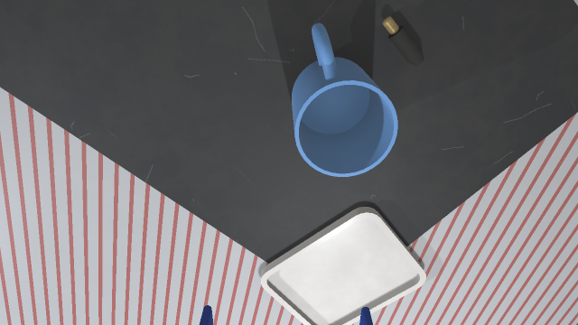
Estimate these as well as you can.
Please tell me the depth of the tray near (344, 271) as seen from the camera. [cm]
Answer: 45.0 cm from the camera.
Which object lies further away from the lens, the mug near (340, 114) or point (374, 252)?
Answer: The more distant is point (374, 252).
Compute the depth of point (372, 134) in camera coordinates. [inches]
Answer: Looks like 12.7 in.
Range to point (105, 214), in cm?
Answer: I'd say 41.0 cm.
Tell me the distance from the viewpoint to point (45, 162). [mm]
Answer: That's 381 mm.
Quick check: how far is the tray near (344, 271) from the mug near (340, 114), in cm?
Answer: Roughly 20.1 cm.
